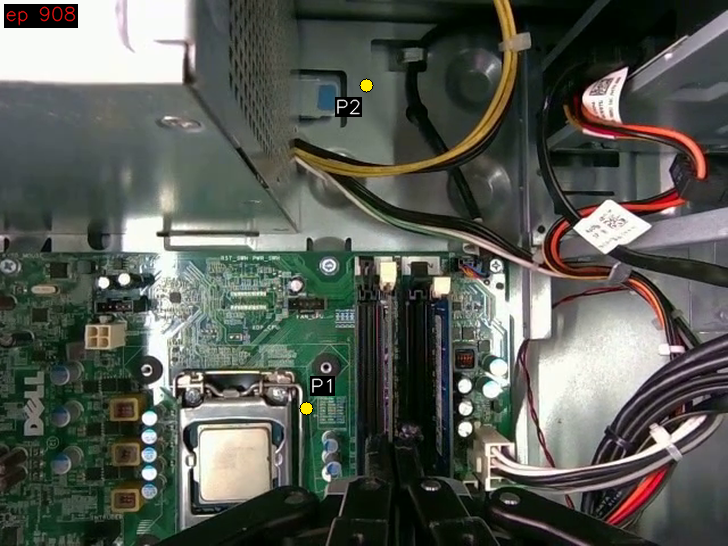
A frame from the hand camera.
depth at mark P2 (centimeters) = 20.7
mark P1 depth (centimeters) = 19.2
